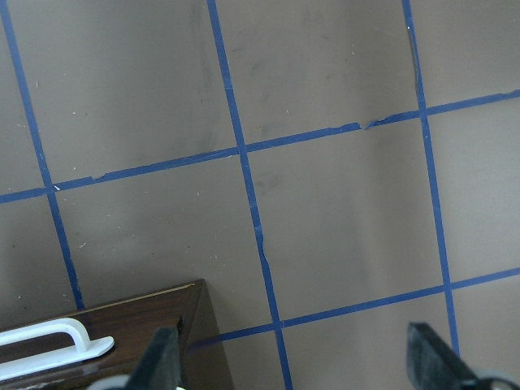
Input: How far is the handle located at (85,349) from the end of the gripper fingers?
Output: It's 27.7 cm.
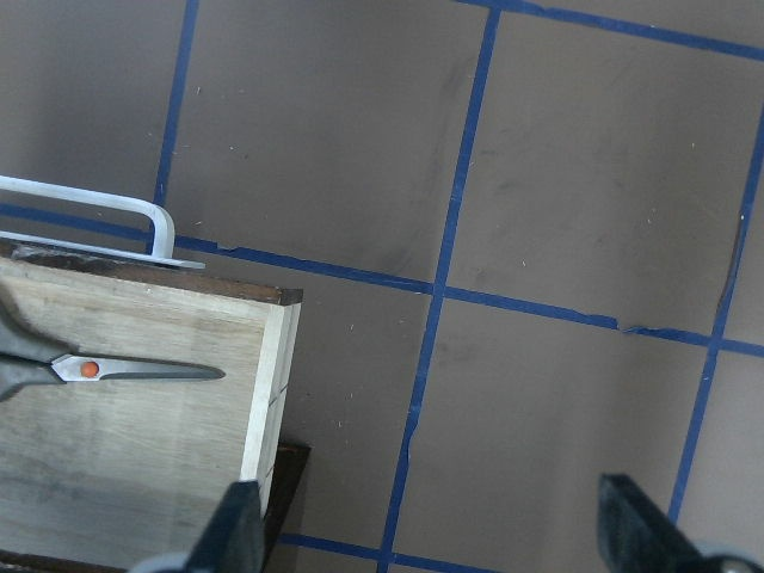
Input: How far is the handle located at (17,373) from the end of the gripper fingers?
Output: It's 30.0 cm.
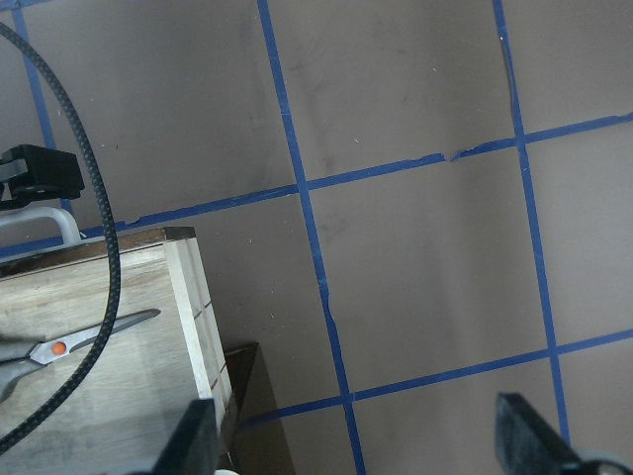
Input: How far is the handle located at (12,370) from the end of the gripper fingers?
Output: It's 32.7 cm.
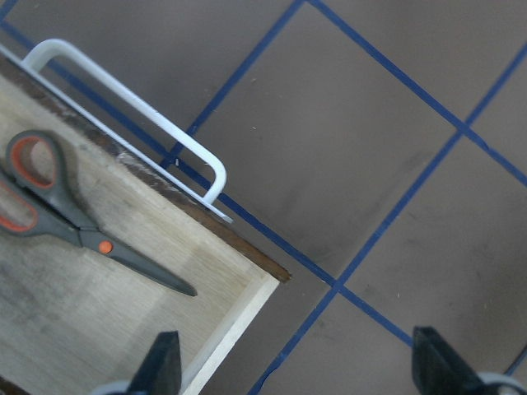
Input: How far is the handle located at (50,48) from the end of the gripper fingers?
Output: It's 25.5 cm.
